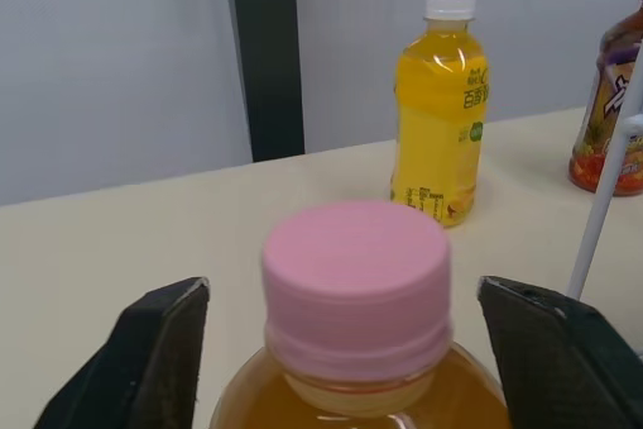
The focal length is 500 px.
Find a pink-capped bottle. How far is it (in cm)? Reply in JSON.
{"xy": [360, 322], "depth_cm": 6.9}
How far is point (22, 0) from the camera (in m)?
0.501
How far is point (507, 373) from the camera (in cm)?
9.0
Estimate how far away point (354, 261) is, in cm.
7.1
